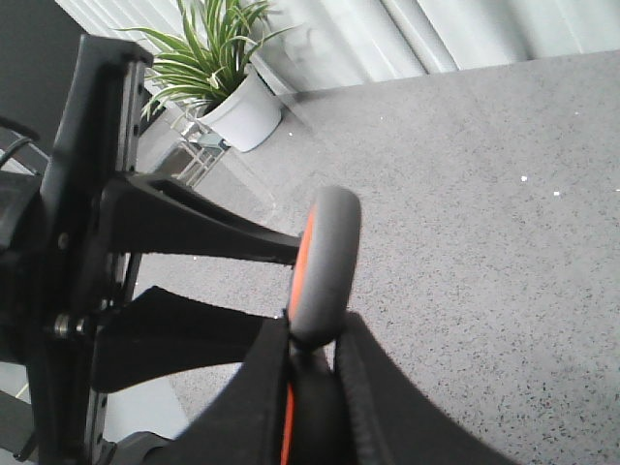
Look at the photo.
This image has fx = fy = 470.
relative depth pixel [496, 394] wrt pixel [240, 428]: 294 millimeters
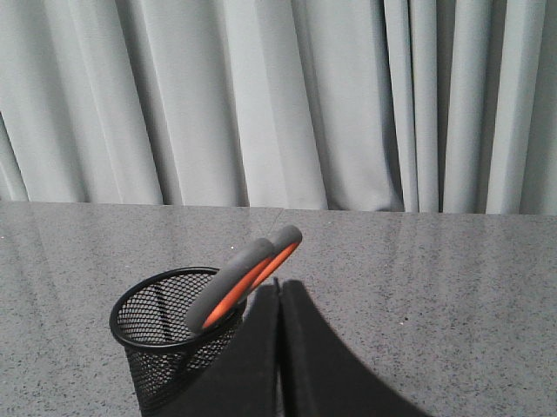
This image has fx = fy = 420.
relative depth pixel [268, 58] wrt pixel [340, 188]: -98 millimeters
